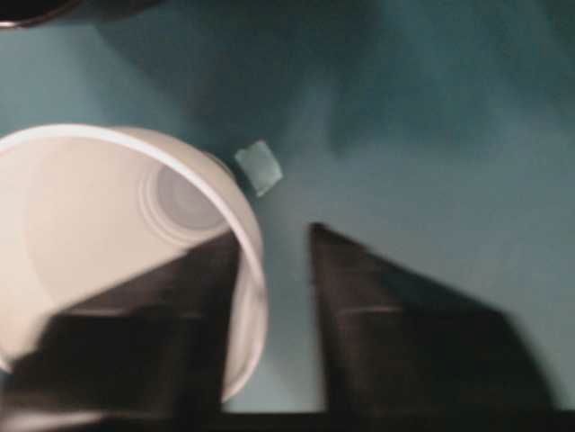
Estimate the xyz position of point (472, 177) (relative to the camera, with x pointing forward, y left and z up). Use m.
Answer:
(0.191, -0.059, 0.022)

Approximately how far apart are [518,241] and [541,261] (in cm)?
1.1

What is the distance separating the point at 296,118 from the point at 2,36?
0.11 m

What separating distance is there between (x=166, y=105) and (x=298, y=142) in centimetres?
4.8

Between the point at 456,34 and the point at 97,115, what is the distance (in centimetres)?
12.6

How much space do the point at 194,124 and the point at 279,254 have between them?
0.183ft

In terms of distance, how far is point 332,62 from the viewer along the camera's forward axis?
0.601 feet

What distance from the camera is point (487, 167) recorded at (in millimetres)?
189

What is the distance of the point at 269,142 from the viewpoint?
0.20 metres

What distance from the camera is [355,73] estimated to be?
0.18m

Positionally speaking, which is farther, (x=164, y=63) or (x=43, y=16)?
(x=164, y=63)

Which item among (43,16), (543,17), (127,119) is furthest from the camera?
(127,119)

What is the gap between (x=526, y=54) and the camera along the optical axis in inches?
6.87

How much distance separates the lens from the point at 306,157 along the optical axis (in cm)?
19.6

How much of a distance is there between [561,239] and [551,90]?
52mm

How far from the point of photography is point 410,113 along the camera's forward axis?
0.19 meters

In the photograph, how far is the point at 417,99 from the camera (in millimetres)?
184

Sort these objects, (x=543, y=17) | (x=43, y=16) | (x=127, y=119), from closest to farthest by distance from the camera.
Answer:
(x=43, y=16), (x=543, y=17), (x=127, y=119)

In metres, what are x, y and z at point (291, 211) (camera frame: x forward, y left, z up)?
(0.203, 0.003, 0.011)

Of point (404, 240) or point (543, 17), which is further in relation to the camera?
point (404, 240)

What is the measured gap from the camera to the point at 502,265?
201mm

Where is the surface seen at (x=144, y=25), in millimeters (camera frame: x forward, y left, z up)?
(186, 52, 72)
